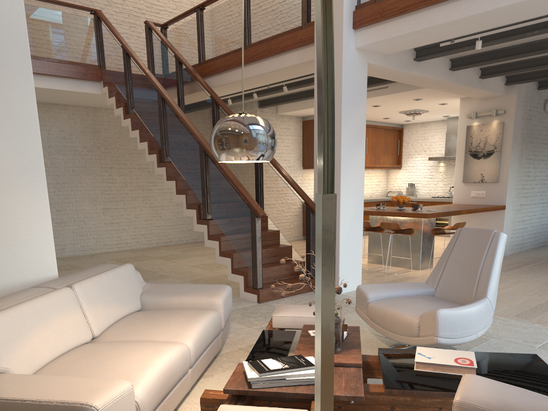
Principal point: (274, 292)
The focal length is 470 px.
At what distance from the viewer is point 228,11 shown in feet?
22.7

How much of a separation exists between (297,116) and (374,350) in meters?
7.99

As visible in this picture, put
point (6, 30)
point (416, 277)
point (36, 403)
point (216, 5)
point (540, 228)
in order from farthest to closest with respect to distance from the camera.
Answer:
1. point (216, 5)
2. point (540, 228)
3. point (416, 277)
4. point (6, 30)
5. point (36, 403)

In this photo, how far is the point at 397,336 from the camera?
11.7 ft

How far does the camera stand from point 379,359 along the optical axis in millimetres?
2894

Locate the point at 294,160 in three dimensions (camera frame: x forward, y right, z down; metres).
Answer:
(10.72, 0.47, -3.02)

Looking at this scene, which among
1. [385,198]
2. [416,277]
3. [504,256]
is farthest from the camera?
[385,198]

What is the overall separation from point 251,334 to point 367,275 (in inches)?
124

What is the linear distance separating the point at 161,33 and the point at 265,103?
2.52 m

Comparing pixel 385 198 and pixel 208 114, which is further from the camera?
pixel 385 198

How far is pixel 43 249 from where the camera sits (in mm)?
3510

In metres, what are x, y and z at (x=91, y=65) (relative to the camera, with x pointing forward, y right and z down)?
(7.60, -2.97, -3.69)

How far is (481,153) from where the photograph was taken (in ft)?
27.3

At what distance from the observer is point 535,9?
420 centimetres

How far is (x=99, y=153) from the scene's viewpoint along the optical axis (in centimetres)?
934

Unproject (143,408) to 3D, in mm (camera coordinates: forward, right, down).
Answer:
(2338, -653, 582)

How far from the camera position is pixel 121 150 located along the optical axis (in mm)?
9615

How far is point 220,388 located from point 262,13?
5502 mm

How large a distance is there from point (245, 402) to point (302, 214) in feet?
13.0

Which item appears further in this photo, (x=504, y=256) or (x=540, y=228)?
(x=540, y=228)

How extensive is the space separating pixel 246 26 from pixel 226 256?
11.2 feet

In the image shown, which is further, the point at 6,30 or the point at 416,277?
the point at 416,277

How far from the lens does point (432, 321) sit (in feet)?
10.5
